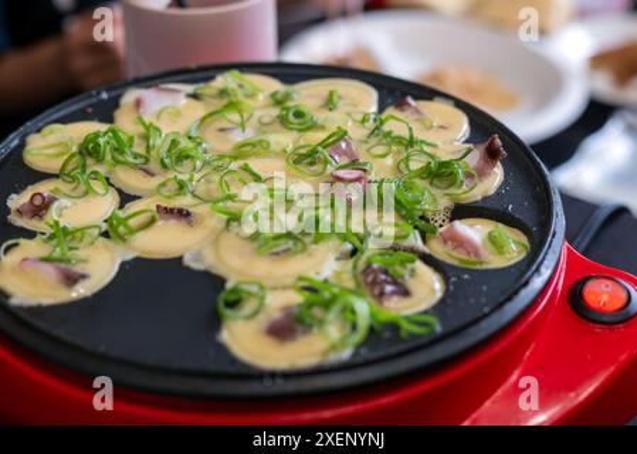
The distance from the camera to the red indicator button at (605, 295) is 44 cm.
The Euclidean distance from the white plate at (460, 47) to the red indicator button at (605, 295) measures 42 cm.
